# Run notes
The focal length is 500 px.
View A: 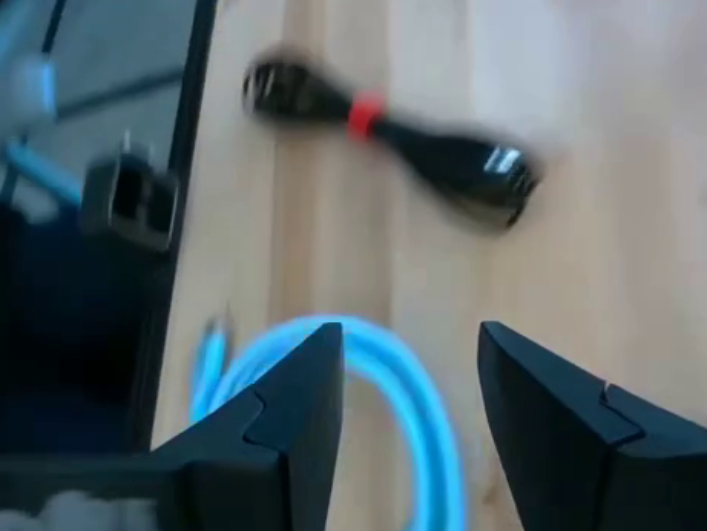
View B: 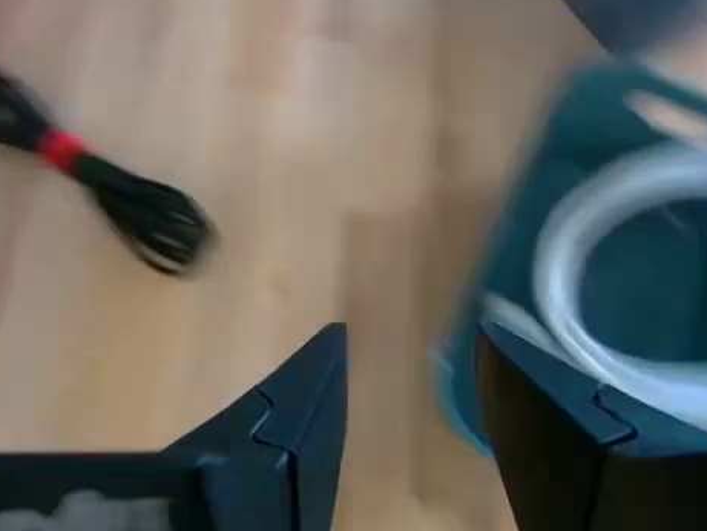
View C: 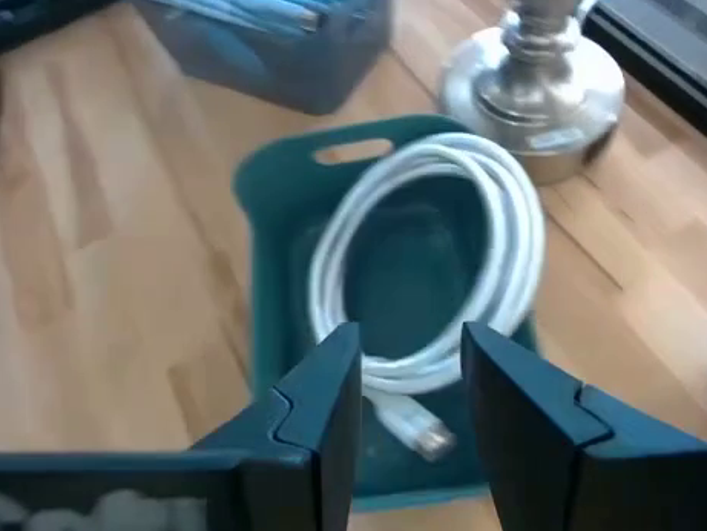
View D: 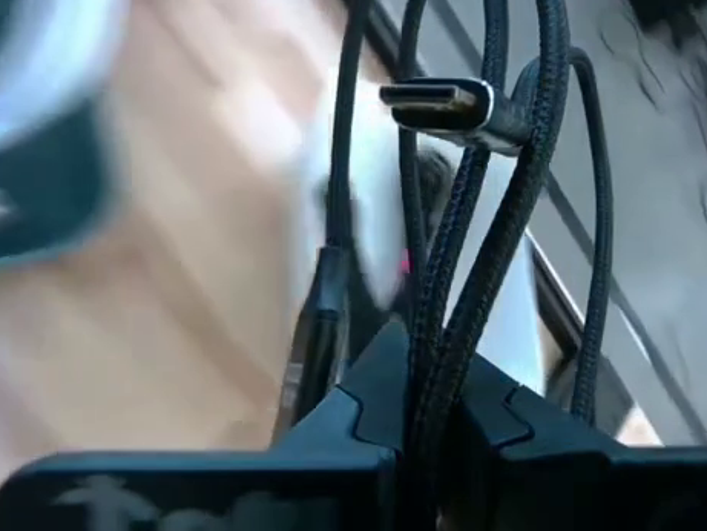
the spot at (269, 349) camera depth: 315 millimeters.
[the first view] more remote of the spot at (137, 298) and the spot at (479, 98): The spot at (137, 298).
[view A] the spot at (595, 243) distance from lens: 213 millimeters.
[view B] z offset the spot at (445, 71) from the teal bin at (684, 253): 49 millimeters.
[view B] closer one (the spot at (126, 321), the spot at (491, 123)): The spot at (126, 321).
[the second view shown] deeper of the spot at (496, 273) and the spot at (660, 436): The spot at (496, 273).
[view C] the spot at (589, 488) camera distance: 60 millimeters.
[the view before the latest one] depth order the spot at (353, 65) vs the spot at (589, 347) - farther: The spot at (353, 65).
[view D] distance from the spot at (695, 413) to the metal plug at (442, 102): 2700 millimeters.
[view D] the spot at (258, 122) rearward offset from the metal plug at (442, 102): 265 millimeters.
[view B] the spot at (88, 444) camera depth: 247 millimeters.
